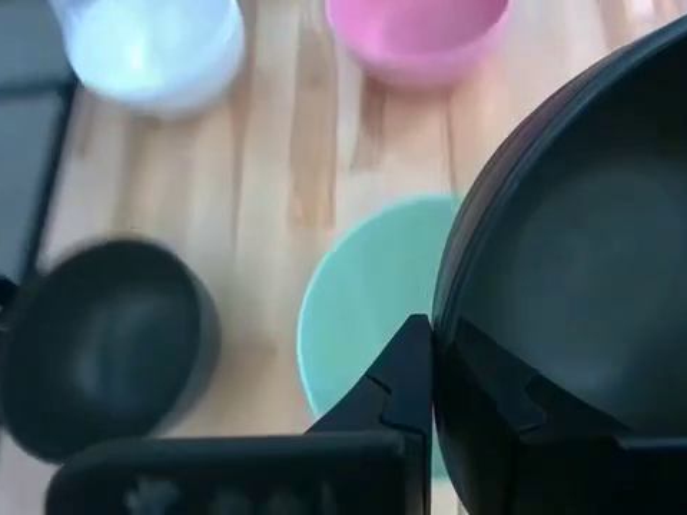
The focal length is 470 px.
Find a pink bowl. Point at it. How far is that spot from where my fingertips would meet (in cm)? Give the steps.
Where the fingertips would meet: pixel (447, 335), depth: about 10.9 cm
Pink bowl: pixel (420, 42), depth: about 42.2 cm
Forward = object depth - fingertip depth = 42.2 - 10.9 = 31.3 cm
Right of the fingertips: about 0.5 cm
Down from the fingertips: about -21.4 cm
Total distance = sqrt(forward^2 + right^2 + down^2) = sqrt(31.3^2 + 0.5^2 + (-21.4)^2) = 37.9 cm
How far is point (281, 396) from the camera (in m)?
0.35
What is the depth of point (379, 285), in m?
0.31
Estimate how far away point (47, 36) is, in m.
0.51
